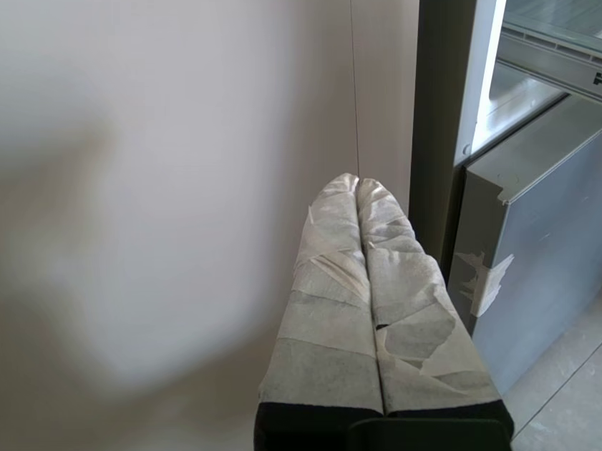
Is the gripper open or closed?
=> The gripper is closed, with its two fingers pressed together.
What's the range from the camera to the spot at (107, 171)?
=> approximately 24.7 centimeters
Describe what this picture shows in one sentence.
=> A gripper with two fingers wrapped in pale tape points toward a plain, light-coloured surface, with grey metallic and glass-like structures and a tiled floor on the right.
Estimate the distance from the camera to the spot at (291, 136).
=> approximately 31.6 centimeters
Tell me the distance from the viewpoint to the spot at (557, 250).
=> approximately 60.4 centimeters
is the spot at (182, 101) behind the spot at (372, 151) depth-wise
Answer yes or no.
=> no
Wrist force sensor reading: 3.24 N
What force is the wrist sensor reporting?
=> 3.24 N
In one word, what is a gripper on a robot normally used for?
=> Grasping
